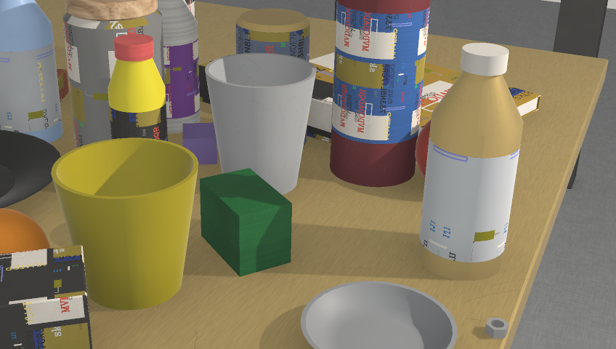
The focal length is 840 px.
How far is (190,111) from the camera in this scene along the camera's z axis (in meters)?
0.81

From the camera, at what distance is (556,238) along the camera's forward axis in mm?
2367

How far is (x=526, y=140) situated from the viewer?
82.0 centimetres

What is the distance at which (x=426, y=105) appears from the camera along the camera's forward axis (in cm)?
85.4

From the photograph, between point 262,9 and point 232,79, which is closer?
point 232,79

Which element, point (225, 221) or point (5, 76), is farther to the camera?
point (5, 76)

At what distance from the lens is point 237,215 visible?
0.57 metres

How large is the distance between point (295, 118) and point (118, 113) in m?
0.14

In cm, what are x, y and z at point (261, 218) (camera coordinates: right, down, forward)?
(-3.2, 3.0, 57.4)

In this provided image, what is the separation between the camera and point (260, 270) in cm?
59.2

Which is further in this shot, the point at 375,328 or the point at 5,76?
the point at 5,76

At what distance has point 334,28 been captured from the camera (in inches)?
45.74

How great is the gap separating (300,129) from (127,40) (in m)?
0.15

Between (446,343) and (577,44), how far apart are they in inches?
84.74

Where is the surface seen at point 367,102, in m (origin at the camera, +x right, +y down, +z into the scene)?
(0.048, -0.059, 0.687)

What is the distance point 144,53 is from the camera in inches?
25.30

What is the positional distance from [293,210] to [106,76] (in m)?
0.19
